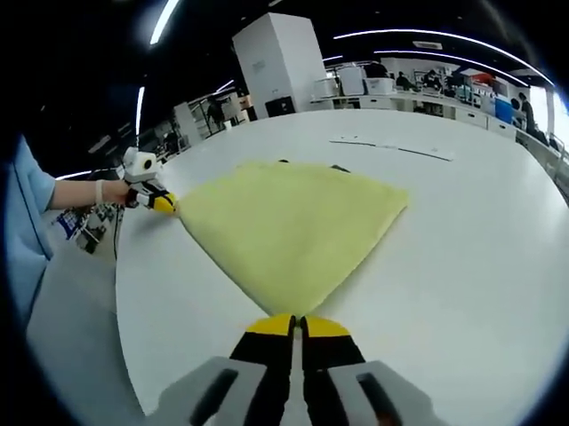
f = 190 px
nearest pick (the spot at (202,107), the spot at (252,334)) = The spot at (252,334).
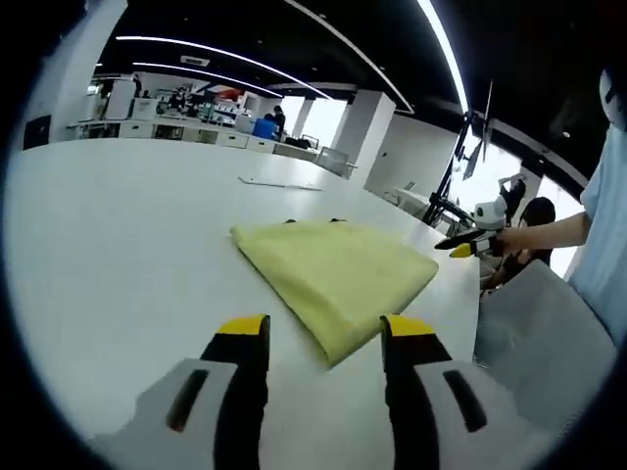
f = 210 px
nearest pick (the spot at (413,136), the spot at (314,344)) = The spot at (314,344).
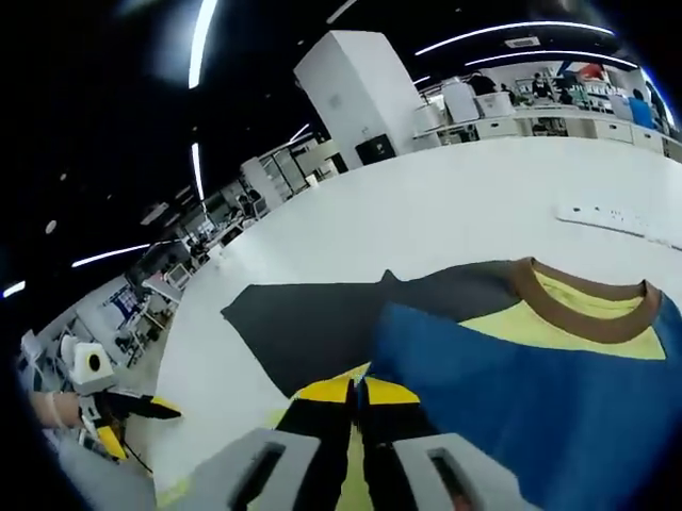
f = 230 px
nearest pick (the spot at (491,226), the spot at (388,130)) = The spot at (491,226).
